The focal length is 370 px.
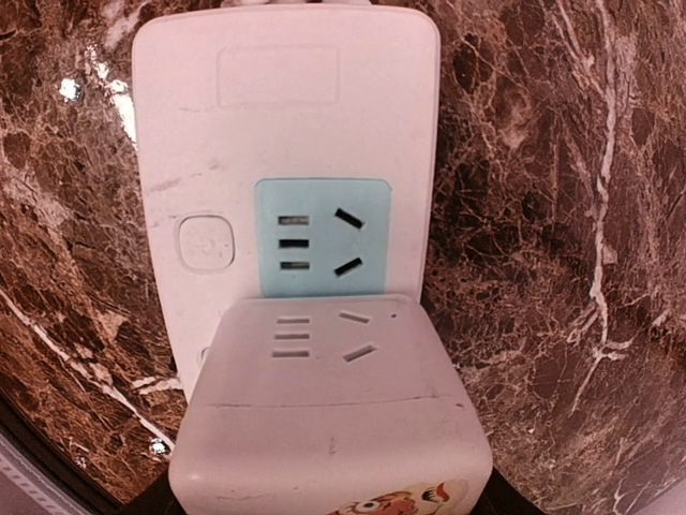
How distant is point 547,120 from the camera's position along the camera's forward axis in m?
0.11

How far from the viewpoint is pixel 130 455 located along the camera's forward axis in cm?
17.5

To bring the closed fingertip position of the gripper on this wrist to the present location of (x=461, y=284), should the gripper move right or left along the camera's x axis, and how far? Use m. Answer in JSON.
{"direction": "right", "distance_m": 0.049}

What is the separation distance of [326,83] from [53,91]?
10.7 centimetres

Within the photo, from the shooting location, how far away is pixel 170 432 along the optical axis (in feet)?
0.54

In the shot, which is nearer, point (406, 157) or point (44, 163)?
point (406, 157)

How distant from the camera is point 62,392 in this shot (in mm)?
155

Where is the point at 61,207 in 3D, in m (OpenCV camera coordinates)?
(-0.107, -0.020, 0.117)

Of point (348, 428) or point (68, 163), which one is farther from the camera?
point (68, 163)

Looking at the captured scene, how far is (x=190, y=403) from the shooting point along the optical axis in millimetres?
62

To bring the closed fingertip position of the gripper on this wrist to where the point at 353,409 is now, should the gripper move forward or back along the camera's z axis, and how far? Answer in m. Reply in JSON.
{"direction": "back", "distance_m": 0.034}

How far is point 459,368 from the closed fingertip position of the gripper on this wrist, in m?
0.08

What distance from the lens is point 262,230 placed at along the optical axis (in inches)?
3.62

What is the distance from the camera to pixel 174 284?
98mm

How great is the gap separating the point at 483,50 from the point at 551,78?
0.094 feet

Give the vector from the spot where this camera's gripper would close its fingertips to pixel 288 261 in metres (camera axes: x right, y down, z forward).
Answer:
(-0.012, -0.051, 0.002)

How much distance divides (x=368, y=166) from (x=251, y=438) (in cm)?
6.4

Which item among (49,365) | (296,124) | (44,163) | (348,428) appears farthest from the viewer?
(49,365)

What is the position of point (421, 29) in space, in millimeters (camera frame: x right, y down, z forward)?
(21, -54, 73)

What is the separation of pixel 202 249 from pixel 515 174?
4.21 inches

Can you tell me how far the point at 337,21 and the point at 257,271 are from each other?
0.07 meters

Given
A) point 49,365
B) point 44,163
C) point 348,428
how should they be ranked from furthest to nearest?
point 49,365 → point 44,163 → point 348,428

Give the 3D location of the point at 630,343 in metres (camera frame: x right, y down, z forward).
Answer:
(0.167, 0.048, 0.155)

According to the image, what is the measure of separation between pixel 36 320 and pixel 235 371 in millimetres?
142

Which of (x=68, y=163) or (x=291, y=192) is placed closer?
(x=291, y=192)

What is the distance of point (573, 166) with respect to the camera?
117 millimetres

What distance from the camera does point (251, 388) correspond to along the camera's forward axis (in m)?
0.07
